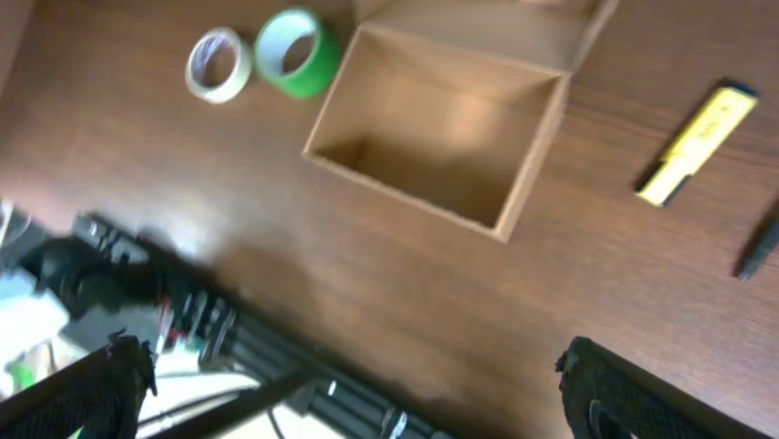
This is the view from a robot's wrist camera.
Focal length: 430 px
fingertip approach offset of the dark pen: 223 millimeters
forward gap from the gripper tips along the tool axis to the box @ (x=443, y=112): 388 millimeters
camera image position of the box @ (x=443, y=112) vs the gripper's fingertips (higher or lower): higher
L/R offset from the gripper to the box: right 91 millimeters
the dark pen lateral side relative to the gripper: right
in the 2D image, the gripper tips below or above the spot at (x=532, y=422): above
